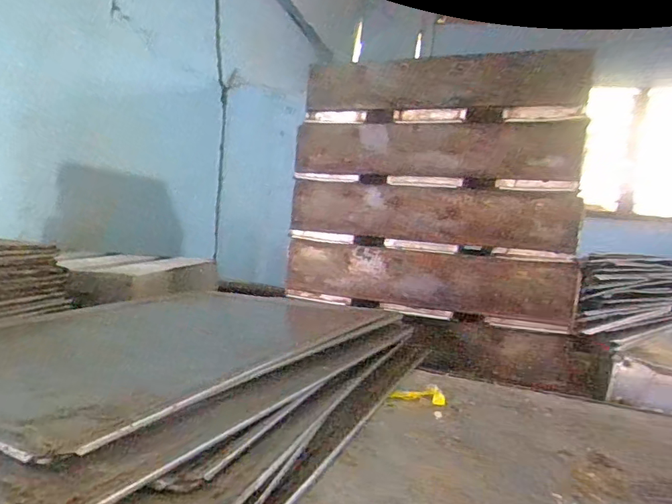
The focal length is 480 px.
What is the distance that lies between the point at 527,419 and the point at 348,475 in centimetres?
19.3

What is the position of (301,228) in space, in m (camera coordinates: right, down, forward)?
(-0.053, -0.037, 0.738)

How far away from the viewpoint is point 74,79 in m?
1.116

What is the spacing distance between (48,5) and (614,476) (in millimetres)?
1230

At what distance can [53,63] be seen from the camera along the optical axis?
1.035 metres

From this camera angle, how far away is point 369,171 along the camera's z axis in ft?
2.341

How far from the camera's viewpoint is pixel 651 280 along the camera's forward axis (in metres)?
0.609

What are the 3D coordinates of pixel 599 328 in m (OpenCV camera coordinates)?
(0.336, 0.098, 0.636)

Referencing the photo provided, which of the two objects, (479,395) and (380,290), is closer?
(479,395)

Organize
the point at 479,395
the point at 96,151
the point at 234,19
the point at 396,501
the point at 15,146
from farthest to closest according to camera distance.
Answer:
the point at 234,19
the point at 96,151
the point at 15,146
the point at 479,395
the point at 396,501

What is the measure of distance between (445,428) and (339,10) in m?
1.777

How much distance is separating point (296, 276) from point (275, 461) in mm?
467

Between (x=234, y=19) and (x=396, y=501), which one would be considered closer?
(x=396, y=501)

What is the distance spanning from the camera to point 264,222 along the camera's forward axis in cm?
173.7

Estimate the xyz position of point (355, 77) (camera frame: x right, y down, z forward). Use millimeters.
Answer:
(29, -267, 737)

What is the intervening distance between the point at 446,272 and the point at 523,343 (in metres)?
0.139

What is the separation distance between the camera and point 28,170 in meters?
0.948

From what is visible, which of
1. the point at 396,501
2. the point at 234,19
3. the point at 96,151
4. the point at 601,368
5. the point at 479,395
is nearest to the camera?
the point at 396,501

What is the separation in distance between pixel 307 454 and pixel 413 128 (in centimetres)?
51.6

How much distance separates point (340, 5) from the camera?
1.809 meters

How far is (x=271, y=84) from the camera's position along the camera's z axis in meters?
1.729

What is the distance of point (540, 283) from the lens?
64.7cm

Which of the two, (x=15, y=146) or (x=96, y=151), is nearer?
(x=15, y=146)
